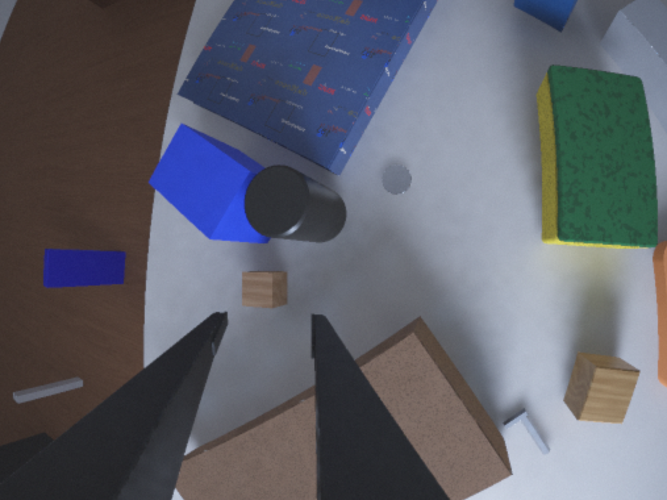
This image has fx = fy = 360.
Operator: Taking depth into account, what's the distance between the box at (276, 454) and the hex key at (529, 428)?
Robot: 152 mm
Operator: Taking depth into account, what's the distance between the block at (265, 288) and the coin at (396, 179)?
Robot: 102 mm
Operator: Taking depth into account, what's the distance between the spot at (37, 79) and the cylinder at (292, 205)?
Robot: 2829 mm
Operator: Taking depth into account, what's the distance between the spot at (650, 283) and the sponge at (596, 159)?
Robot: 93 mm
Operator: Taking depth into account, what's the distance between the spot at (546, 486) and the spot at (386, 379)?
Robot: 150 mm
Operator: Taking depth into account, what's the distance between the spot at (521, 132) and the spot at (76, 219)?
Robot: 1838 mm
